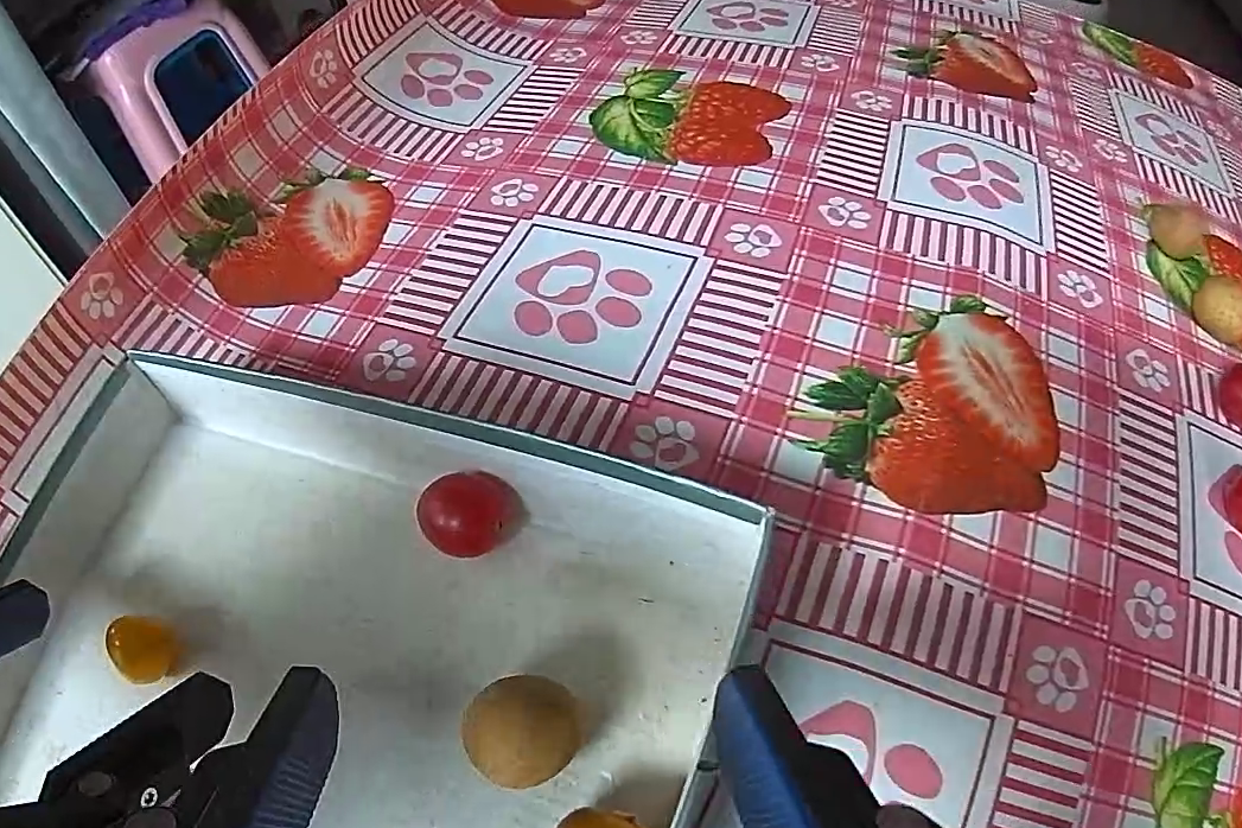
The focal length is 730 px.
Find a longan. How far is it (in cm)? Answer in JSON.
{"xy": [521, 737], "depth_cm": 15.0}
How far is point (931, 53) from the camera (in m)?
0.288
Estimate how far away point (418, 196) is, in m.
0.289
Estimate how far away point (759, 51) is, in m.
0.307
